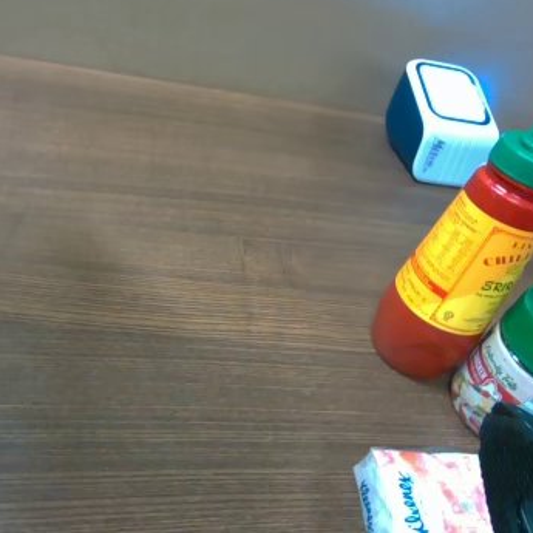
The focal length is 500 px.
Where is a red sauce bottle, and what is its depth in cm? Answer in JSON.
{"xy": [447, 292], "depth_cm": 27.4}
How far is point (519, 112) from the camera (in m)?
0.65
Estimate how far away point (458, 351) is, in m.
0.29
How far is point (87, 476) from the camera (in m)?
0.24
